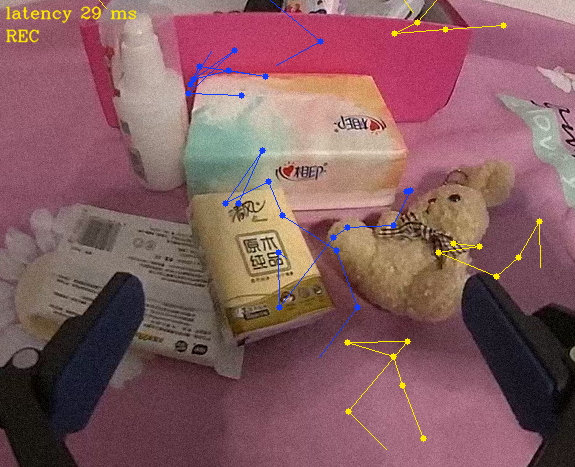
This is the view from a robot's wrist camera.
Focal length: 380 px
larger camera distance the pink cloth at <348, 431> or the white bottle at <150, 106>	The white bottle
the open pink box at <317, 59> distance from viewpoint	24 centimeters
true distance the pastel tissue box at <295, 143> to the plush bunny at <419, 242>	8 centimeters
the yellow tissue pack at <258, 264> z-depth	18 centimeters
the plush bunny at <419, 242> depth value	19 centimeters
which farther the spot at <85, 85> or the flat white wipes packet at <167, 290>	The spot at <85, 85>
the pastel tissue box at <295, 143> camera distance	20 centimeters
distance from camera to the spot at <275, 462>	15 centimeters
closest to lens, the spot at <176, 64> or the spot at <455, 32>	The spot at <176, 64>
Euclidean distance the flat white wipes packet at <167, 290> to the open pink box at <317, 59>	18 centimeters
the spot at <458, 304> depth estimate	17 centimeters
